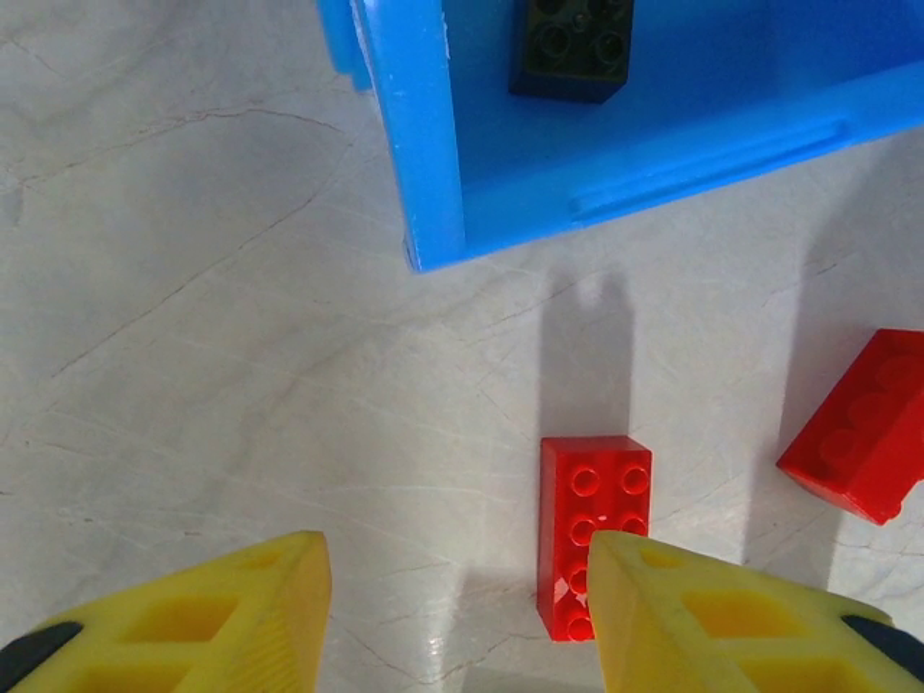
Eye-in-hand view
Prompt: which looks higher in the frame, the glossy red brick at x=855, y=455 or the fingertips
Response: The glossy red brick at x=855, y=455

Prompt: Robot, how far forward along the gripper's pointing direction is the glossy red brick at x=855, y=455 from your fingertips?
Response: 80 mm

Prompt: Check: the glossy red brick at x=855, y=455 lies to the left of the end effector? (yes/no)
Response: No

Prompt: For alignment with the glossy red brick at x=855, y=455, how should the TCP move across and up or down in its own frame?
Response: 129 mm right and 38 mm down

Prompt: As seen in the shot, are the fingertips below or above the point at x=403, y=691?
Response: Above

